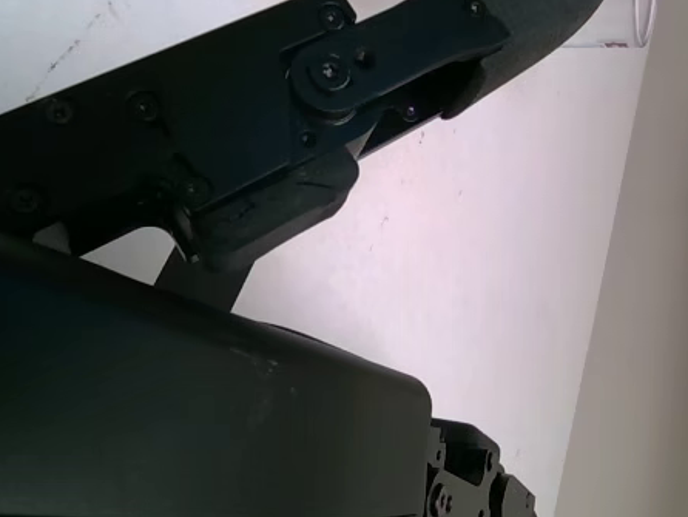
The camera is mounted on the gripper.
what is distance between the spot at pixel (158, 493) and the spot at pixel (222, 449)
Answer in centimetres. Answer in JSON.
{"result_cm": 0.8}
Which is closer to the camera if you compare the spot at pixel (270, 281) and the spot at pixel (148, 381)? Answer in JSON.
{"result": "spot at pixel (148, 381)"}
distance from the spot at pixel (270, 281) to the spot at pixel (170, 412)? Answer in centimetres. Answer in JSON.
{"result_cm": 14.6}
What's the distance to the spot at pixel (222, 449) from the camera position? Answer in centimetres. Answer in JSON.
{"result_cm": 7.0}
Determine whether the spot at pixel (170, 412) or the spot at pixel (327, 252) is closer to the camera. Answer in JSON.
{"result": "spot at pixel (170, 412)"}
